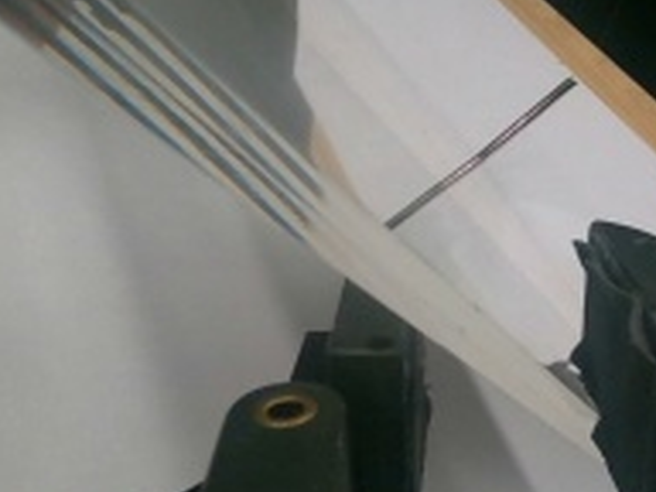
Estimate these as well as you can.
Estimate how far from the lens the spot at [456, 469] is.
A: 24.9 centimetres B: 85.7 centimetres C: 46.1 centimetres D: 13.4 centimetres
A: 24.9 centimetres
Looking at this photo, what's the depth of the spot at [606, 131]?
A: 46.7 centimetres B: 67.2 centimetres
A: 46.7 centimetres
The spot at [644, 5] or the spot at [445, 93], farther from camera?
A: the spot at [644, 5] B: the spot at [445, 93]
A: the spot at [644, 5]
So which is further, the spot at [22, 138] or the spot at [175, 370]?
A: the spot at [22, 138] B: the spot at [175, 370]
A: the spot at [22, 138]
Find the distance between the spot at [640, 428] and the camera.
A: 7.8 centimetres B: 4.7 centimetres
A: 7.8 centimetres
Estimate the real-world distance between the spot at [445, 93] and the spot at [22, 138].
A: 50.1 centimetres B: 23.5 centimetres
B: 23.5 centimetres
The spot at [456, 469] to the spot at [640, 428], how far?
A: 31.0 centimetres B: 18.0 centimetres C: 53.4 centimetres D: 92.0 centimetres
B: 18.0 centimetres
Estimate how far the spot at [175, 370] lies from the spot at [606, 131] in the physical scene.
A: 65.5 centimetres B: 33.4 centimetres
B: 33.4 centimetres
